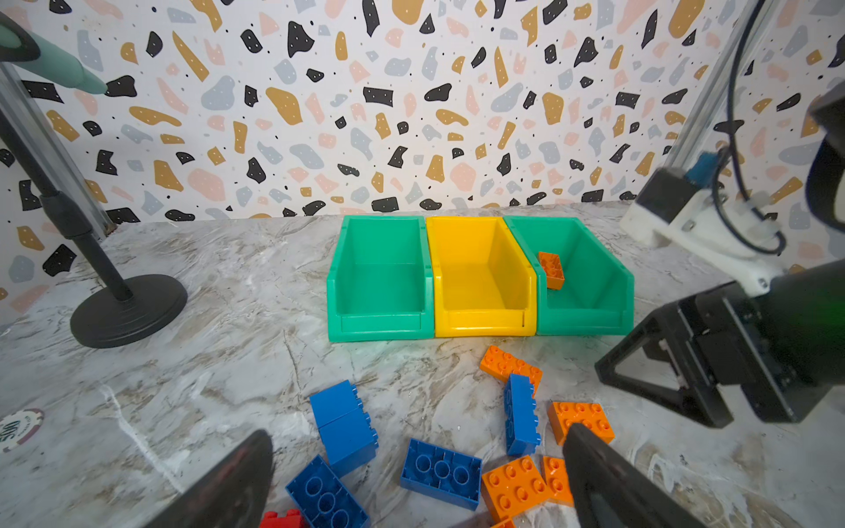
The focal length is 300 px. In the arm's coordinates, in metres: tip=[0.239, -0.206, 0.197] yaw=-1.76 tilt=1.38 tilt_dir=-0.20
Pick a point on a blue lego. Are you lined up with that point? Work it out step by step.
Blue lego: pixel (441, 474)
Where the gripper would land, going straight down: below the image
Offset right in the image ~ 0.035 m
Offset up in the image ~ 0.057 m
Image right, in the arm's axes = (cos(yaw), sin(yaw)) = (cos(-1.76), sin(-1.76)) = (-0.188, -0.982)
Image up, in the arm's axes = (-sin(yaw), cos(yaw)) = (0.982, -0.188)
Move = offset right * image right + offset up * image up = 0.035 * (-0.188, -0.982) + 0.057 * (0.982, -0.188) = (0.049, -0.045) m
Target = tip + move = (0.239, -0.206) + (0.049, -0.045) = (0.288, -0.251) m
Distance to move = sqrt(0.049**2 + (-0.045)**2) = 0.067 m
Lined up (within 0.02 m)? 0.067 >= 0.02, so no
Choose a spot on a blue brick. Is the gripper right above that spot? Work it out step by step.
Blue brick: pixel (523, 438)
Where the gripper would land, going straight down: below the image
Offset right in the image ~ 0.104 m
Offset up in the image ~ 0.077 m
Image right, in the arm's axes = (cos(yaw), sin(yaw)) = (cos(-1.76), sin(-1.76)) = (-0.188, -0.982)
Image up, in the arm's axes = (-sin(yaw), cos(yaw)) = (0.982, -0.188)
Move = offset right * image right + offset up * image up = 0.104 * (-0.188, -0.982) + 0.077 * (0.982, -0.188) = (0.056, -0.117) m
Target = tip + move = (0.239, -0.206) + (0.056, -0.117) = (0.295, -0.323) m
Distance to move = sqrt(0.056**2 + (-0.117)**2) = 0.130 m
Lined up (within 0.02 m)? 0.130 >= 0.02, so no
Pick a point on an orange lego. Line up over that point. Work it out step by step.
Orange lego: pixel (515, 490)
Where the gripper would land, going straight down: below the image
Offset right in the image ~ 0.092 m
Offset up in the image ~ 0.044 m
Image right, in the arm's axes = (cos(yaw), sin(yaw)) = (cos(-1.76), sin(-1.76)) = (-0.188, -0.982)
Image up, in the arm's axes = (-sin(yaw), cos(yaw)) = (0.982, -0.188)
Move = offset right * image right + offset up * image up = 0.092 * (-0.188, -0.982) + 0.044 * (0.982, -0.188) = (0.026, -0.099) m
Target = tip + move = (0.239, -0.206) + (0.026, -0.099) = (0.265, -0.305) m
Distance to move = sqrt(0.026**2 + (-0.099)**2) = 0.102 m
Lined up before moving (within 0.02 m)? 0.102 >= 0.02, so no
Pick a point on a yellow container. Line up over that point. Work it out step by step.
Yellow container: pixel (485, 277)
Where the gripper would land, going straight down: below the image
Offset right in the image ~ 0.122 m
Offset up in the image ~ 0.322 m
Image right, in the arm's axes = (cos(yaw), sin(yaw)) = (cos(-1.76), sin(-1.76)) = (-0.188, -0.982)
Image up, in the arm's axes = (-sin(yaw), cos(yaw)) = (0.982, -0.188)
Move = offset right * image right + offset up * image up = 0.122 * (-0.188, -0.982) + 0.322 * (0.982, -0.188) = (0.293, -0.180) m
Target = tip + move = (0.239, -0.206) + (0.293, -0.180) = (0.532, -0.386) m
Distance to move = sqrt(0.293**2 + (-0.180)**2) = 0.344 m
Lined up before moving (within 0.02 m)? 0.344 >= 0.02, so no
